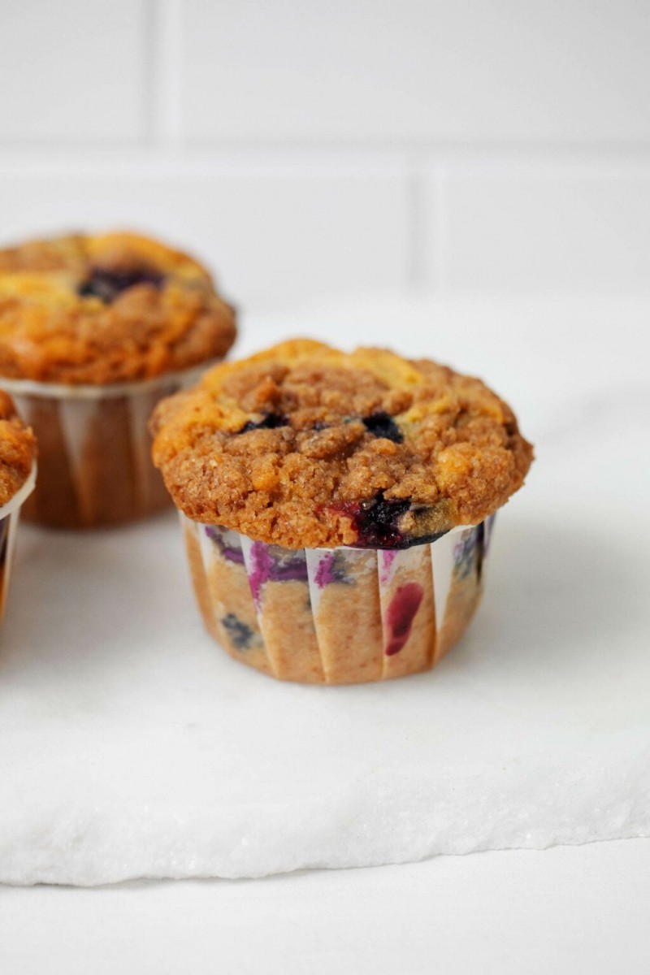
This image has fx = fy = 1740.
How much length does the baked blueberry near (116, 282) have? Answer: 0.8 in
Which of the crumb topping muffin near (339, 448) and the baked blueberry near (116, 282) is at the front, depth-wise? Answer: the crumb topping muffin
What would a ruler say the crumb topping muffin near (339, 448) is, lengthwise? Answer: 3.0 in
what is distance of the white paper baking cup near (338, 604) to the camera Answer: 13.9 in
